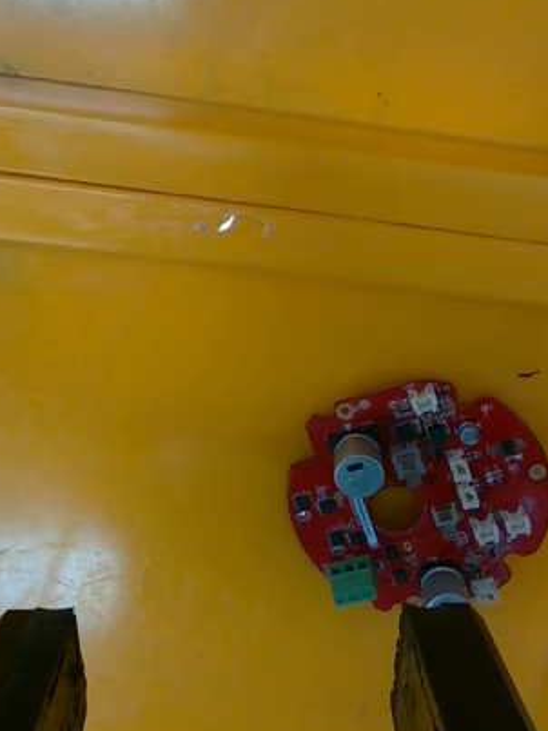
What's the length of the vector from the spot at (291, 565) to the yellow bin near (98, 419)? I need it in meters. Tell me briefly.
Answer:
~0.091 metres
Depth-wise, the spot at (378, 205) or the spot at (274, 483): which comes first? Tell me briefly.
Answer:
The spot at (378, 205) is closest.
distance from camera to the spot at (120, 302)? I need it in meters. Tell me briefly.
Answer:
It's about 0.231 metres away.
Does the spot at (140, 111) lie farther from the camera than the yellow bin near (98, 419)? (yes/no)
Answer:
No.
What's the length of the vector from the spot at (140, 111) to the spot at (120, 302)? I need it in meters. Tell me briefly.
Answer:
Around 0.062 metres.
the spot at (291, 565) vs the spot at (124, 298), which is further away
Tell me briefly.
Answer:
the spot at (291, 565)
At what distance from the camera does the spot at (313, 331) appear? I need it in meters. Tell me briefly.
Answer:
Somewhere near 0.240 metres.
